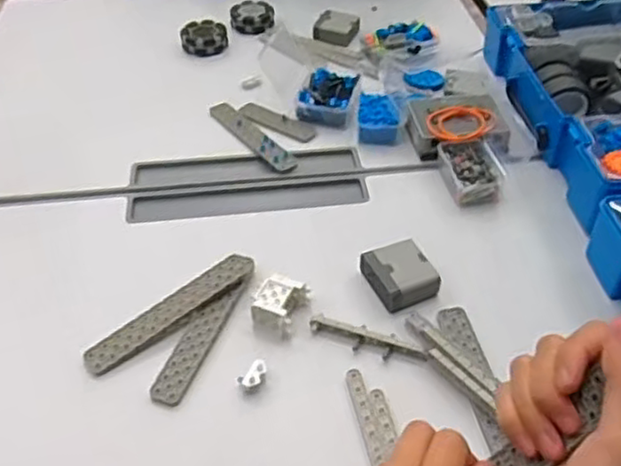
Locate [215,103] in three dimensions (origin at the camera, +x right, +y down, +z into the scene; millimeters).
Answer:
(-114, -156, 835)

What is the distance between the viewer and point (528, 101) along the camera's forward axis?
78.7 centimetres

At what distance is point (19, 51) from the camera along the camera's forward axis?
0.929 metres

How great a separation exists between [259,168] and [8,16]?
53.0 cm

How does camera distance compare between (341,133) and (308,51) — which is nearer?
(341,133)

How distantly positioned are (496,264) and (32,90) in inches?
23.16

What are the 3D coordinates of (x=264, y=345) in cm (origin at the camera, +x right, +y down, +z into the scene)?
(-3.7, 9.2, 58.5)

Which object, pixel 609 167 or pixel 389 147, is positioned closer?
pixel 609 167

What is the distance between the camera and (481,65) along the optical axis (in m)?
0.892

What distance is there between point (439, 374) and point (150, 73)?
1.820 feet

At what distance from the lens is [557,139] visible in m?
0.716

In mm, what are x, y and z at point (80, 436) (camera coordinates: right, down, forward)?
(-171, 150, 537)

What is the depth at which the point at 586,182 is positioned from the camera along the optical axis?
2.180 ft

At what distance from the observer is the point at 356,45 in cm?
92.6

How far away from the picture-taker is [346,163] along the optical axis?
2.492ft

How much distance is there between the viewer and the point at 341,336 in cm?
58.9

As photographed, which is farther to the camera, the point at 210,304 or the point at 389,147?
the point at 389,147

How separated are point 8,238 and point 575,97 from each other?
602mm

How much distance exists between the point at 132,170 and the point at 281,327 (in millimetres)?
275

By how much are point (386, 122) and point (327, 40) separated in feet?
0.753

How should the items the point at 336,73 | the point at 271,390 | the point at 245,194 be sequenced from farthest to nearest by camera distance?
the point at 336,73, the point at 245,194, the point at 271,390

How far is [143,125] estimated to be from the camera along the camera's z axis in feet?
2.646

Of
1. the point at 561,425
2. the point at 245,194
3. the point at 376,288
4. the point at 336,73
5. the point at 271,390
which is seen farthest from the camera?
the point at 336,73
